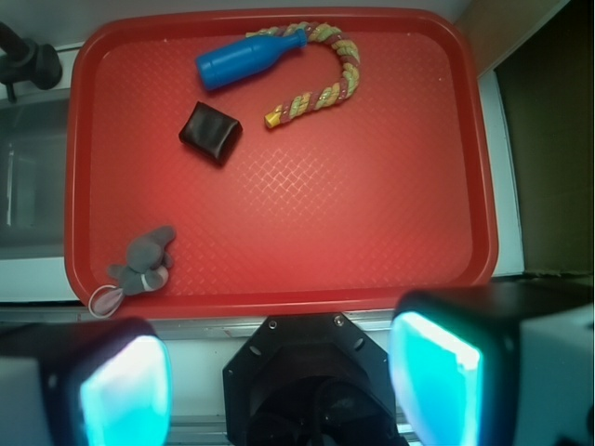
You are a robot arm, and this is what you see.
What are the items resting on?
A red textured plastic tray
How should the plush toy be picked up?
Gently, by its soft body
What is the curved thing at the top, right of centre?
A twisted, multicoloured rope
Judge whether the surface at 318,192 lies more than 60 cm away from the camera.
nope
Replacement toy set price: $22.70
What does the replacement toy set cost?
The replacement toy set costs $22.70.
